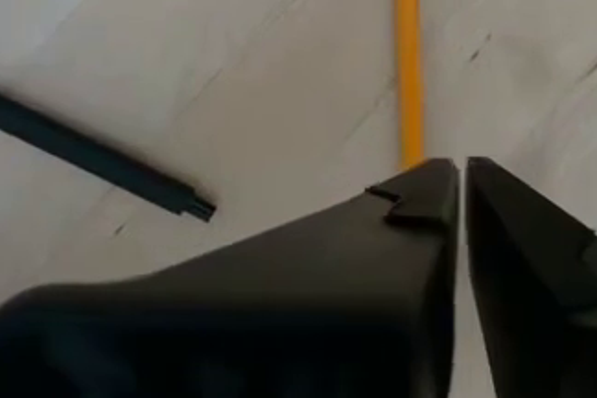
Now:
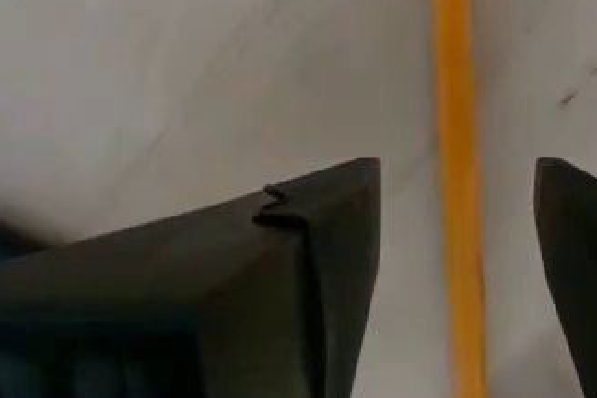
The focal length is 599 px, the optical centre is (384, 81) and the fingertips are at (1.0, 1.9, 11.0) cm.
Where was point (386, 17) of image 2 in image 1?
[364, 3]
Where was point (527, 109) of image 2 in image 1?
[450, 62]
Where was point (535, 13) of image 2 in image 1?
[455, 3]
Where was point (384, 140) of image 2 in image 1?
[358, 81]
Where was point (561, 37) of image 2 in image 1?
[470, 18]
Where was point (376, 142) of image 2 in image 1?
[353, 82]
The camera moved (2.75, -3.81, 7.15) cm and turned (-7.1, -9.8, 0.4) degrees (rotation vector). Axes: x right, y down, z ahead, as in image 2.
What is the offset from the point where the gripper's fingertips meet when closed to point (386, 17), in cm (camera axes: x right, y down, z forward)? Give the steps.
Match in image 1: (364, 3)
Lens distortion: small
Corrected for the turn = (364, 3) rotated by (7.1, 9.8, -0.4) degrees = (467, -76)
Disparity in y = -76 - 17 = -93 px
Pixels from centre = -76 - 81 = -157 px
Depth = (focal length * move down - pixels from centre * move ahead) / disparity = (599 * (-3.81) - (-157) * 7.15) / (-93) = (-2282.19 - (-1122.55)) / (-93) = -1159.64 / (-93) = 12.5 cm
Right of the camera = (x - centre x) * depth / focal length = (386 - 384) * 12.5 / 599 = 0.0 cm
Down from the camera = (y - centre y) * depth / focal length = (17 - 81) * 12.5 / 599 = -1.3 cm
Offset = (right, down, depth) - fingertips = (0.0, -1.3, 12.5) - (1.0, 1.9, 11.0) = (-1.0, -3.2, 1.5) cm
Would closing now pinch that exact spot? no
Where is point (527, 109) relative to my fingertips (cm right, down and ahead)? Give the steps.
Match in image 1: (450, 62)
Lens distortion: small
Corrected for the turn = (450, 62) rotated by (7.1, 9.8, -0.4) degrees = (558, -16)
Disparity in y = -16 - 109 = -125 px
Pixels from centre = -16 - 81 = -97 px
Depth = (focal length * move down - pixels from centre * move ahead) / disparity = (599 * (-3.81) - (-97) * 7.15) / (-125) = (-2282.19 - (-693.55)) / (-125) = -1588.64 / (-125) = 12.7 cm
Right of the camera = (x - centre x) * depth / focal length = (527 - 384) * 12.7 / 599 = 3.0 cm
Down from the camera = (y - centre y) * depth / focal length = (109 - 81) * 12.7 / 599 = 0.6 cm
Offset = (right, down, depth) - fingertips = (3.0, 0.6, 12.7) - (1.0, 1.9, 11.0) = (2.0, -1.3, 1.7) cm
Would closing now pinch that exact spot? no
